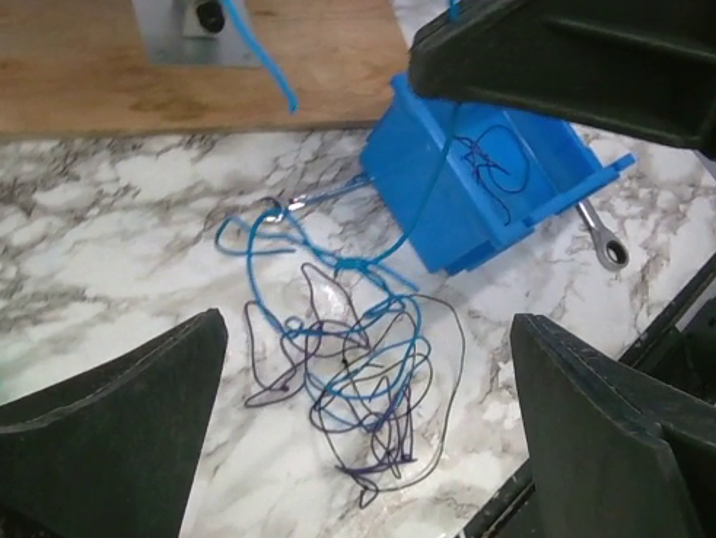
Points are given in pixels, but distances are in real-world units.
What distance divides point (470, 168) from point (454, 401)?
9.47 inches

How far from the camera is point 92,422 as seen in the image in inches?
3.34

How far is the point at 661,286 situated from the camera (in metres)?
0.62

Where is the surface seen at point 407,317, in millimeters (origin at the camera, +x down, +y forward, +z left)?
(41, 486, -43)

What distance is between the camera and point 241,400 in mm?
410

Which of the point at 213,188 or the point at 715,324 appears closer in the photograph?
the point at 213,188

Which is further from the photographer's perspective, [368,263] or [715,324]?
[715,324]

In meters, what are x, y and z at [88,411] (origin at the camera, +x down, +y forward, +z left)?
(0.021, 0.086, 0.039)

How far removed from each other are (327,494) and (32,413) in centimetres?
34.9

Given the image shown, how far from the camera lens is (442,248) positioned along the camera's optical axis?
48.7cm

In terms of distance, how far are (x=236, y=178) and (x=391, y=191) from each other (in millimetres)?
133

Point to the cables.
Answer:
[356,375]

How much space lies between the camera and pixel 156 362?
109mm

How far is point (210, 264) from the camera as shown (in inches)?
17.37

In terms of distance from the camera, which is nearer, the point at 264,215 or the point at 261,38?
the point at 264,215

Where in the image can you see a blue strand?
(427, 193)

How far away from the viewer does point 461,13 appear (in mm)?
147

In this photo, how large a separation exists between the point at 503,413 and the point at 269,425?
0.20 m

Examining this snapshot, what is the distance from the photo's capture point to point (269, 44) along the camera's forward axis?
0.53m
